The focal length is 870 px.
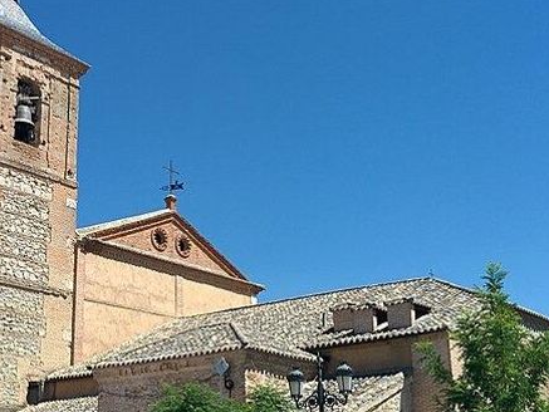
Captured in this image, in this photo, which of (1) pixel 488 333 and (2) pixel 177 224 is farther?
(2) pixel 177 224

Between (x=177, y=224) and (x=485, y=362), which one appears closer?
(x=485, y=362)

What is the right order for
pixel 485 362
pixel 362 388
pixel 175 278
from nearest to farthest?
pixel 485 362
pixel 362 388
pixel 175 278

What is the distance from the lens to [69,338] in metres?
30.4

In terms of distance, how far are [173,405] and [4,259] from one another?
1284 centimetres

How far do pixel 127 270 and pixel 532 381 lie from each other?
2074 centimetres

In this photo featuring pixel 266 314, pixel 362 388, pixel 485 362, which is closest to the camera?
pixel 485 362

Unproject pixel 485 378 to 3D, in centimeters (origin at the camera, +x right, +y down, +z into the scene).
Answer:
(355, 292, 1493)

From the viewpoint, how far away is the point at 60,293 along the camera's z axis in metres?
30.4

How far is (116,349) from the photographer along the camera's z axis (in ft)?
98.2

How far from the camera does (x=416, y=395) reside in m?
22.0

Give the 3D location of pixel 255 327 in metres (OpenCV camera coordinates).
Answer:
(-0.59, 3.74, 26.70)

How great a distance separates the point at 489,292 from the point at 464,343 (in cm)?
101

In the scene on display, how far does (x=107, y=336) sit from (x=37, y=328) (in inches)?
129

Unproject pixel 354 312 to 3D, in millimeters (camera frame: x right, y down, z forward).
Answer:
(2242, 2987, 24587)

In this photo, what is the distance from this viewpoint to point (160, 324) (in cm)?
3315

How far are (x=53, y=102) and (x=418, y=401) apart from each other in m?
18.2

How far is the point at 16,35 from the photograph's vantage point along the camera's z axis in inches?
1229

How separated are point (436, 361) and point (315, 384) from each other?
8.00 meters

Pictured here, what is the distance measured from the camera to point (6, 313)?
93.4ft

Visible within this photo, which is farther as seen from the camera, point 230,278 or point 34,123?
point 230,278

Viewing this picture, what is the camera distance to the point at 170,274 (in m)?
34.6

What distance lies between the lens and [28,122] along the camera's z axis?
3062 centimetres
